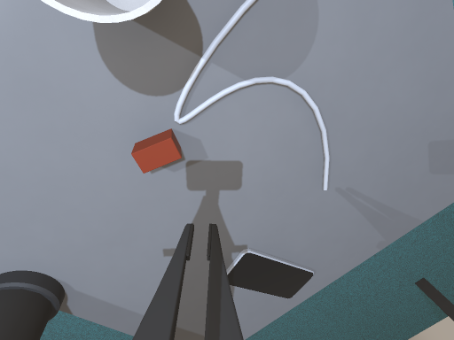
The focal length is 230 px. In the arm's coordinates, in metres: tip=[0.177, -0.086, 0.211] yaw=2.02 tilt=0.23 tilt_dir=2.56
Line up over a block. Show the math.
Block: at (157, 150)
Spot straight below the gripper: (185, 127)
Gap right in the image ≈ -0.028 m
Gap up in the image ≈ -0.013 m
Image right, in the arm's axes = (cos(yaw), sin(yaw)) = (cos(2.02), sin(2.02)) = (-0.434, 0.901)
Image up, in the arm's axes = (-sin(yaw), cos(yaw)) = (-0.901, -0.434)
Move = gap right × image right + gap up × image up = -0.028 × (-0.434, 0.901) + (-0.013) × (-0.901, -0.434) = (0.024, -0.020) m
Target = tip + move = (0.177, -0.086) + (0.024, -0.020) = (0.201, -0.106) m
Distance to move = √(0.024² + (-0.020)²) = 0.031 m
Lined up to begin with (within 0.02 m)? 0.031 ≥ 0.02, so no
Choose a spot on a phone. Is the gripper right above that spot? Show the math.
Phone: at (268, 274)
Spot straight below the gripper: (185, 127)
Gap right in the image ≈ 0.118 m
Gap up in the image ≈ -0.253 m
Image right, in the arm's axes = (cos(yaw), sin(yaw)) = (cos(2.02), sin(2.02)) = (-0.434, 0.901)
Image up, in the arm's axes = (-sin(yaw), cos(yaw)) = (-0.901, -0.434)
Move = gap right × image right + gap up × image up = 0.118 × (-0.434, 0.901) + (-0.253) × (-0.901, -0.434) = (0.177, 0.216) m
Target = tip + move = (0.177, -0.086) + (0.177, 0.216) = (0.354, 0.130) m
Distance to move = √(0.177² + 0.216²) = 0.279 m
Lined up (within 0.02 m)? 0.279 ≥ 0.02, so no
